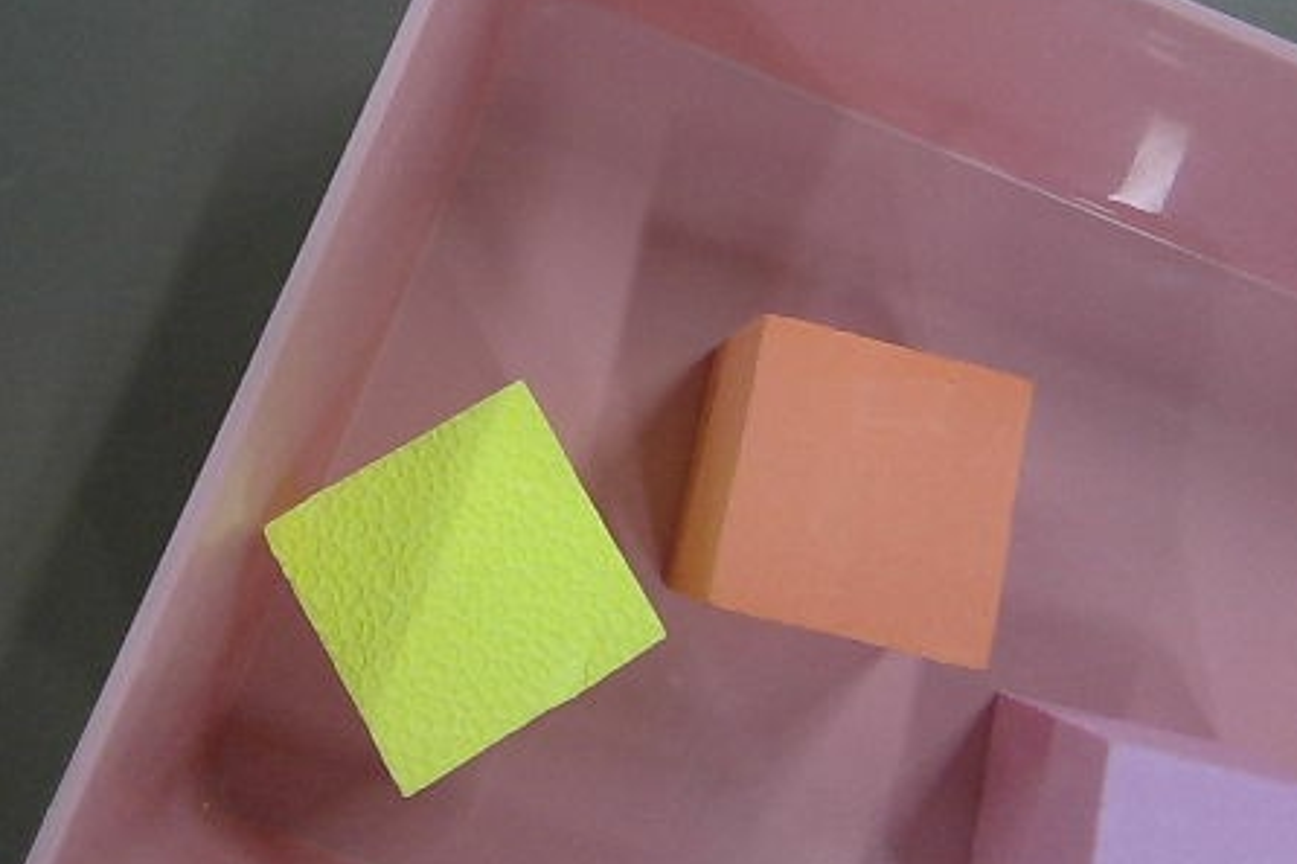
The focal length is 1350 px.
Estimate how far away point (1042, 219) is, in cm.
36.3
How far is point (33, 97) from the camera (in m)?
0.345
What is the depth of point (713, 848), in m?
0.328
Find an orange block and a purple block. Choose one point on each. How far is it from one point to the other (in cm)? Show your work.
Orange block: pixel (850, 493), depth ≈ 28.5 cm
Purple block: pixel (1123, 833), depth ≈ 28.0 cm
Gap across the image ≈ 8.9 cm
Depth gap = 28.5 - 28.0 = 0.5 cm
Total distance = √(gap across the image² + depth gap²) = √(8.9² + 0.5²) = 8.9 cm
